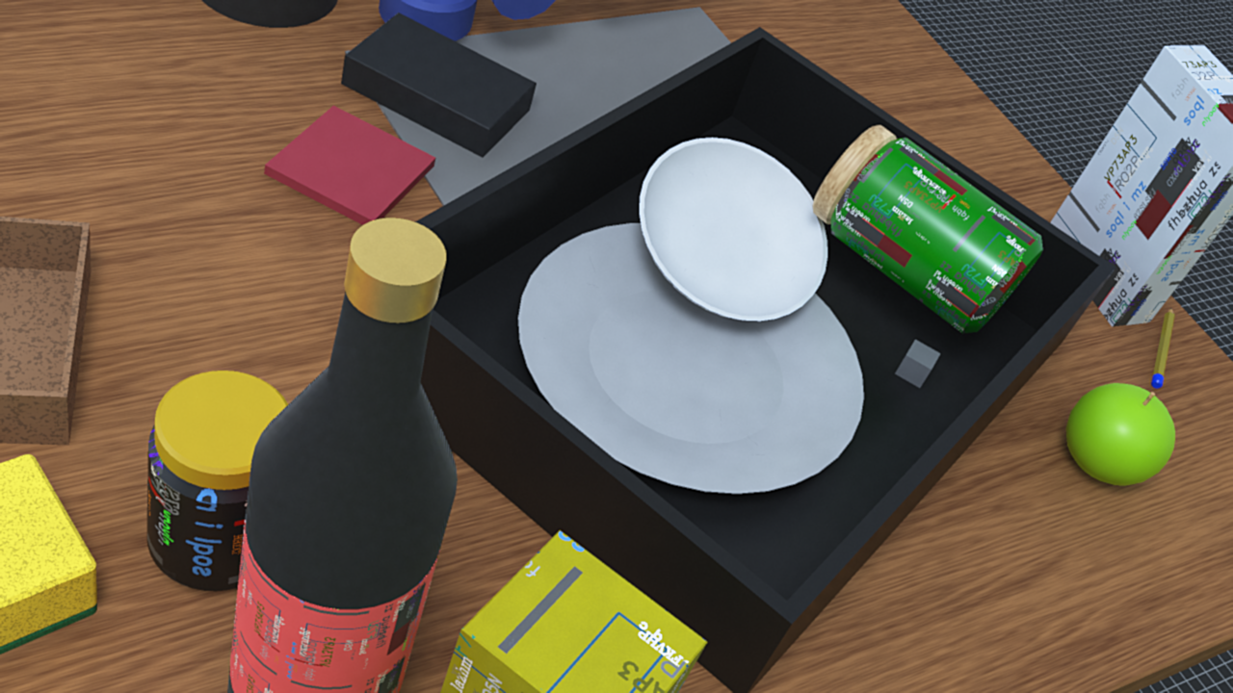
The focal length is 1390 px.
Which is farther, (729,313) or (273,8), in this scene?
(273,8)

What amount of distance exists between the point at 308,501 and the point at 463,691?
140 mm

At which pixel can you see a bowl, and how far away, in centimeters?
(732,229), 90.9 centimeters

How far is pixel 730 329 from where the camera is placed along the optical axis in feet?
2.890

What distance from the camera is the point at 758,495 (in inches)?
31.49

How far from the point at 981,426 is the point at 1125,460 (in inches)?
3.60

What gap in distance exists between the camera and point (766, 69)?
1.004m

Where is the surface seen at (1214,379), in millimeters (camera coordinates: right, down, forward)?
(423, 24, 985)

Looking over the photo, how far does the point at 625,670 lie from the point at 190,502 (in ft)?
0.692

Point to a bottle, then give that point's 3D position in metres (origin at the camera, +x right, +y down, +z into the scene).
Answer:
(350, 491), at (-0.092, 0.050, 0.482)

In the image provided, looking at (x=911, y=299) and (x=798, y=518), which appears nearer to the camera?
(x=798, y=518)

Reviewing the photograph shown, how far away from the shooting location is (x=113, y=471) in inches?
27.91

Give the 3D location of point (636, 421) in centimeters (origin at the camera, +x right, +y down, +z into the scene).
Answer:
(1.1, 4.3, 80.9)

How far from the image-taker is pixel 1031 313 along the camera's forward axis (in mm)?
960

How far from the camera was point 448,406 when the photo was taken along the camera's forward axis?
0.751m

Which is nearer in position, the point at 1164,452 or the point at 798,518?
the point at 798,518

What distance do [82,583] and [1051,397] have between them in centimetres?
61.5

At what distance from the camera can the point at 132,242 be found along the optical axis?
81.6cm

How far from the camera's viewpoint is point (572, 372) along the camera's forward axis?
32.02 inches
